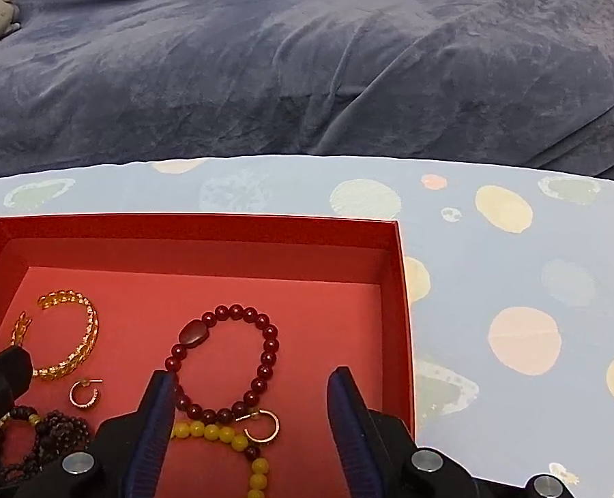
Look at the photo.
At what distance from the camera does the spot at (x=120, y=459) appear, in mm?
The spot at (x=120, y=459) sits about 72 mm away.
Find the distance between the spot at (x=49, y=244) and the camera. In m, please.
Roughly 0.232 m.
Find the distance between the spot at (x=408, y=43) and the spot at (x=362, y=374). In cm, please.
Looks like 63.3 cm.
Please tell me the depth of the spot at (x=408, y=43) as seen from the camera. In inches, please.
Roughly 25.8 in.
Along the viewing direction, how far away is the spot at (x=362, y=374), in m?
Depth: 0.203 m.
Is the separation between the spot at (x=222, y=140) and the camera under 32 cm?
No
